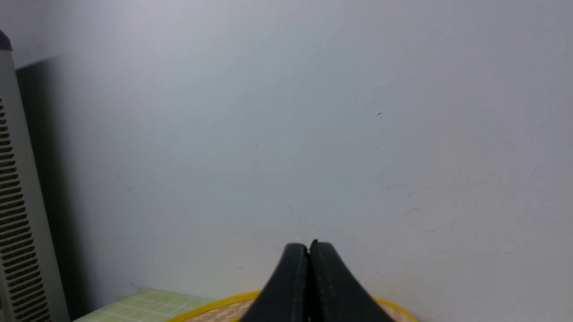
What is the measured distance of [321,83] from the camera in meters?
0.71

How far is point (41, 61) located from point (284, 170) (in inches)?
31.22

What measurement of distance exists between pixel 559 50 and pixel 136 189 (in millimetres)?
910

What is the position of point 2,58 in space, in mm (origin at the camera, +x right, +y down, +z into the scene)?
(-724, -272, 1002)

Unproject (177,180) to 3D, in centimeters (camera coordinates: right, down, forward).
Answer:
(-27.0, 2.7, 93.7)

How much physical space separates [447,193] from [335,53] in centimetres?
29.3

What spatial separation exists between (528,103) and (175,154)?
0.70m

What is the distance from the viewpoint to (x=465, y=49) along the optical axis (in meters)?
0.58

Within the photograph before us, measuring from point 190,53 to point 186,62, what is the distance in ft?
0.07

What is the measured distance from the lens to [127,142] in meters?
0.99

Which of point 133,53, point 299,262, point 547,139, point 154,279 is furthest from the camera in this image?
point 154,279

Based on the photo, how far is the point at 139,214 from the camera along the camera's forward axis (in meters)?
1.03

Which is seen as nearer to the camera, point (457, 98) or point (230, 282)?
point (457, 98)

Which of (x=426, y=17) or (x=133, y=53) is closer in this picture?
(x=426, y=17)

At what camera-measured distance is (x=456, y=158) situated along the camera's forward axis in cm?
61.9

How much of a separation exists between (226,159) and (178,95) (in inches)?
7.06

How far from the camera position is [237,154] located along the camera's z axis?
0.83 m

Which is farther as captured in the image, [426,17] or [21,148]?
[21,148]

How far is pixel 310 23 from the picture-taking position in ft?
2.27

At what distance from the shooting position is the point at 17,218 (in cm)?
101.9

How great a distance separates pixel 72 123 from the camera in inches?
42.76

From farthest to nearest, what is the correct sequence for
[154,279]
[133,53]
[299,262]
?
[154,279]
[133,53]
[299,262]

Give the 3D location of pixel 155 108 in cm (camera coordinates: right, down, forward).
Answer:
(-31.6, -13.6, 92.3)
